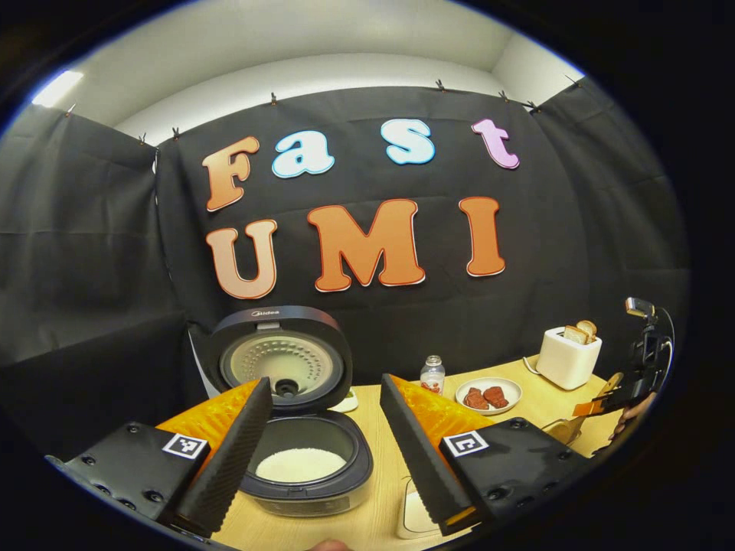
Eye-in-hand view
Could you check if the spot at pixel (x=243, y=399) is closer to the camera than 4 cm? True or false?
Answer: false
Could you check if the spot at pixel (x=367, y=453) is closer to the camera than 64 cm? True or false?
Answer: true
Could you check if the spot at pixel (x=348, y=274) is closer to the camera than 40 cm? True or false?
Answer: false
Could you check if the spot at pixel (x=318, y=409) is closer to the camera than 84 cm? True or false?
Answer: true
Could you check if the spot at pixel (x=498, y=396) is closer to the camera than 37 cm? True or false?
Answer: false
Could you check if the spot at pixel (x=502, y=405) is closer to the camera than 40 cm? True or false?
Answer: false
